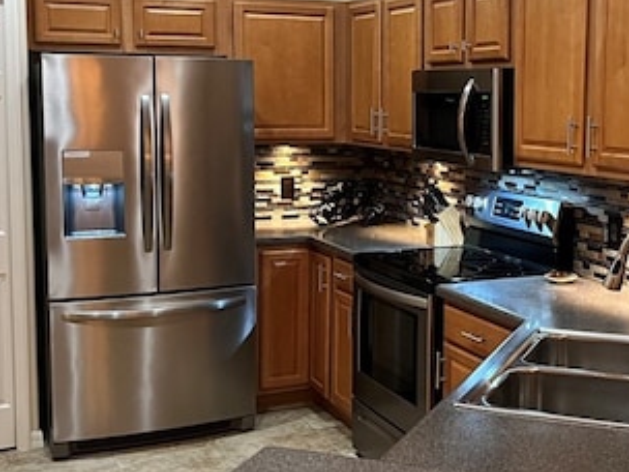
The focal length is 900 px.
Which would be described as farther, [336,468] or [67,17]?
[67,17]

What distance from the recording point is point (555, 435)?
189cm

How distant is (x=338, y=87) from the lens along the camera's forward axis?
15.8ft

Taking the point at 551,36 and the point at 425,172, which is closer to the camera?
the point at 551,36

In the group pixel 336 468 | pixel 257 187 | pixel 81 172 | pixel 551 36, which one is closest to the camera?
pixel 336 468

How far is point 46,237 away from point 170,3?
1.31 metres

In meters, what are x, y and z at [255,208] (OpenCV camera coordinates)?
(-0.30, -0.15, 4.84)

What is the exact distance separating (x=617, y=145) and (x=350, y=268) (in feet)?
5.38

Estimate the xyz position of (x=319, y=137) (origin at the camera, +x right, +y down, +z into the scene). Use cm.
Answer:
(3, -53, 483)

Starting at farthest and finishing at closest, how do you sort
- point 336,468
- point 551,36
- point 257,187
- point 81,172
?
point 257,187
point 81,172
point 551,36
point 336,468

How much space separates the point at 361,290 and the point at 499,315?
115 centimetres

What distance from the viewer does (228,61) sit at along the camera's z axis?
421 centimetres

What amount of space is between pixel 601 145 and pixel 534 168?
42 centimetres

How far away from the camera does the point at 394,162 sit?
5047 mm

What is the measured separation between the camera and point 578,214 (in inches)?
137

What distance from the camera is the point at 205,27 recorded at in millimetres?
4588

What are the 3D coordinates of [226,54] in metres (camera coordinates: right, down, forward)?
(-0.44, -0.93, 4.65)

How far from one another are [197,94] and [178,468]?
1.68m

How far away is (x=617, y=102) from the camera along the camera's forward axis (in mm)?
2809

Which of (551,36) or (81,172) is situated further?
(81,172)

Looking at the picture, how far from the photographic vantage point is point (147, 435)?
4.46 meters

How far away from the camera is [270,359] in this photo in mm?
4686

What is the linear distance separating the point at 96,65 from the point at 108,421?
5.29 ft
